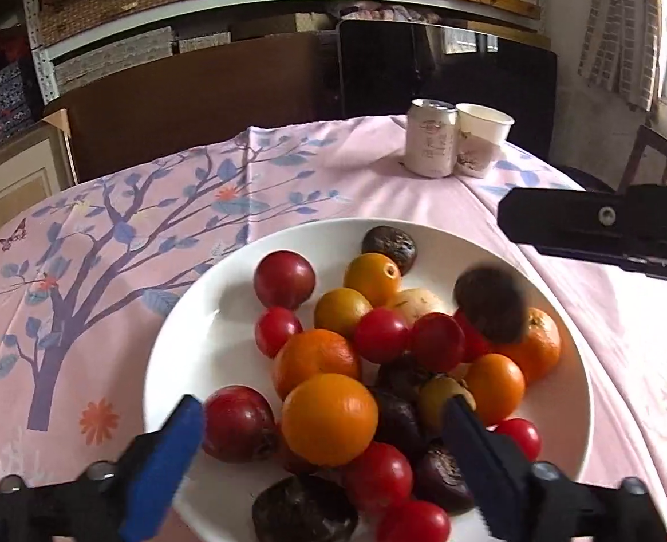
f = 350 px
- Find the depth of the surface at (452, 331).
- 16.1 cm
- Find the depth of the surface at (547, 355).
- 17.1 cm
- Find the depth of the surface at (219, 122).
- 98.8 cm
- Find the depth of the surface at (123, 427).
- 17.3 cm
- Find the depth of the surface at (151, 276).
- 28.2 cm
